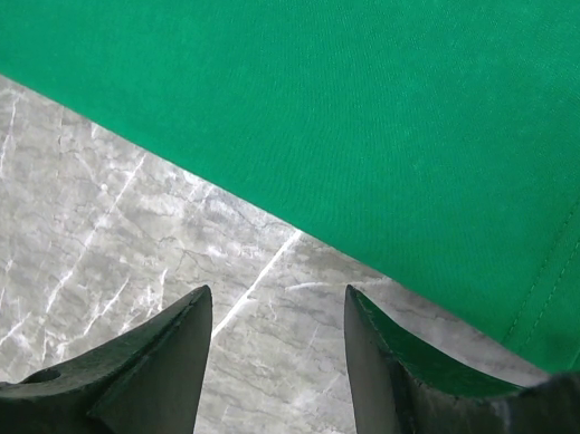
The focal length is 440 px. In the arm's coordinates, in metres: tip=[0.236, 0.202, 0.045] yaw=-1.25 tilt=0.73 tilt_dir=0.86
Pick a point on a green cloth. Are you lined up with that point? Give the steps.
Green cloth: pixel (440, 126)
Going straight down, the gripper lands at: (314, 269)
Error right in the picture: about 0.045 m
Error up in the picture: about 0.057 m
Picture right, in the arm's axes = (cos(yaw), sin(yaw)) = (cos(-1.25), sin(-1.25)) = (0.315, -0.949)
Picture up, in the arm's axes = (-sin(yaw), cos(yaw)) = (0.949, 0.315)
Move = error right * picture right + error up * picture up = 0.045 * (0.315, -0.949) + 0.057 * (0.949, 0.315) = (0.068, -0.025) m
Target = tip + move = (0.236, 0.202) + (0.068, -0.025) = (0.304, 0.177) m
Length of the move = sqrt(0.068^2 + (-0.025)^2) = 0.072 m
Lined up (within 0.02 m)? 0.072 >= 0.02, so no
